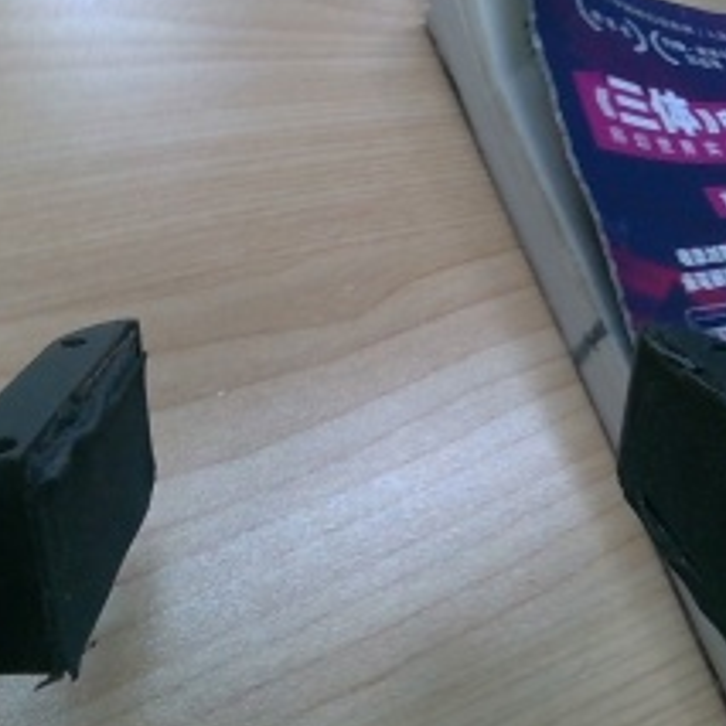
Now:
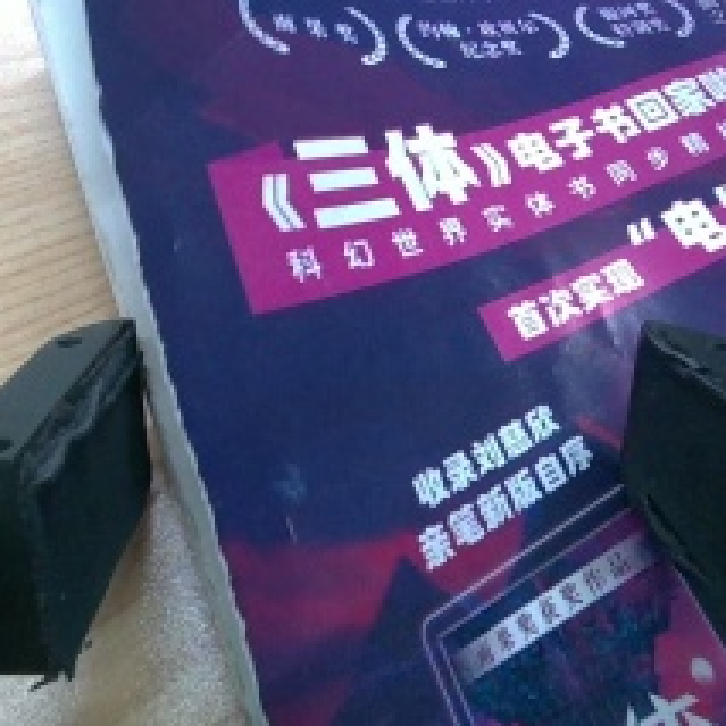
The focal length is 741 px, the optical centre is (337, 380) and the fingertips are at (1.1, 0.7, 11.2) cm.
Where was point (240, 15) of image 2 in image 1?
[577, 4]
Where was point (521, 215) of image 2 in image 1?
out of view
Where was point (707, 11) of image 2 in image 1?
out of view
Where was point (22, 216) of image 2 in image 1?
[415, 98]
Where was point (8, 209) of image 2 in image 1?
[407, 93]
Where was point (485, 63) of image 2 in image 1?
[701, 68]
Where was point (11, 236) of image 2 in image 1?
[411, 107]
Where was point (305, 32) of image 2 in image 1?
[606, 24]
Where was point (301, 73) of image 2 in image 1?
[605, 44]
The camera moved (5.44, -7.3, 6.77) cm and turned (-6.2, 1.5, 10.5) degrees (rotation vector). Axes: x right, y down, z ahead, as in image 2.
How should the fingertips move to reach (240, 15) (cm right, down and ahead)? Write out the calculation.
In image 1: (577, 4)
Lens distortion: small
With the camera's turn undone = (577, 4) rotated by (6.2, -1.5, -10.5) degrees = (487, -139)
Parallax in x = 487 - 240 = 247 px
Pixels from centre = 487 - 337 = 150 px
Depth = (focal length * move right - pixels from centre * move ahead) / parallax = (741 * 5.44 - 150 * 6.77) / 247 = (4031.04 - 1015.5) / 247 = 3015.54 / 247 = 12.2 cm
Right of the camera = (x - centre x) * depth / focal length = (240 - 337) * 12.2 / 741 = -1.6 cm
Down from the camera = (y - centre y) * depth / focal length = (15 - 380) * 12.2 / 741 = -6.0 cm
From the fingertips = (right, down, depth) - fingertips = (-1.6, -6.0, 12.2) - (1.1, 0.7, 11.2) = (-2.7, -6.7, 1.0) cm
Would closing now pinch that exact spot? no
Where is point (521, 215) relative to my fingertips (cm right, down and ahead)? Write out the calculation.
In image 1: out of view, so can't triangulate
Estimated depth ~ 12.3 cm
Right of the camera = (x - centre x) * depth / focal length = (521 - 337) * 12.3 / 741 = 3.1 cm
Down from the camera = (y - centre y) * depth / focal length = (215 - 380) * 12.3 / 741 = -2.7 cm
From the fingertips = (right, down, depth) - fingertips = (3.1, -2.7, 12.3) - (1.1, 0.7, 11.2) = (2.0, -3.4, 1.1) cm
Would closing now pinch that exact spot? no
